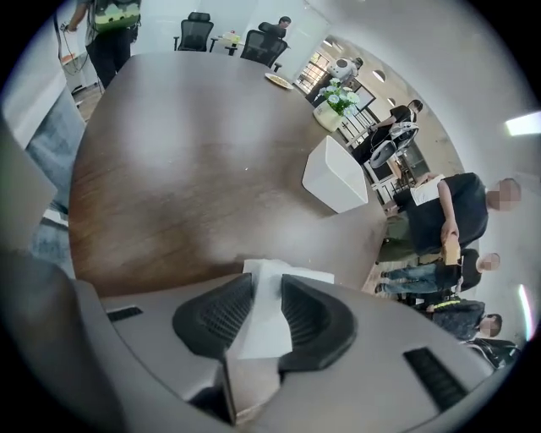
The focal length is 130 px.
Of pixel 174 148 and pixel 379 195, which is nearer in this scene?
pixel 174 148

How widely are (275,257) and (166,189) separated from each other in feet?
0.571

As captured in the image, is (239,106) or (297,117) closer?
(239,106)

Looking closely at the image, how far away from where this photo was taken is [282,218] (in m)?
0.200

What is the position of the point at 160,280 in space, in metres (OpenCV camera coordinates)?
(-0.118, 0.072, 0.104)

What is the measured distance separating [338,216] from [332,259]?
0.333 feet

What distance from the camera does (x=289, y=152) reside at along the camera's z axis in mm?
269

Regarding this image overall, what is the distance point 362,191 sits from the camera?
9.53 inches

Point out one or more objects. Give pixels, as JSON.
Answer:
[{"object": "tissue", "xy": [267, 318]}, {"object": "holder", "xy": [337, 175]}]

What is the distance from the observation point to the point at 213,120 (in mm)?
208

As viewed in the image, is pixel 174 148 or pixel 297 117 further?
pixel 297 117

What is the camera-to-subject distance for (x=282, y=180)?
0.230 meters

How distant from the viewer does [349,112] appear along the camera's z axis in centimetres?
32.6

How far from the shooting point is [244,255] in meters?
0.156

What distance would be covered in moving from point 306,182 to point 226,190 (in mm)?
149

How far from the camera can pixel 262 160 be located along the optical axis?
225 millimetres

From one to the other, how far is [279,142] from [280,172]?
0.296 ft

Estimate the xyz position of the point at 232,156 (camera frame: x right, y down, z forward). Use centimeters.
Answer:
(-6.2, -9.6, 19.9)
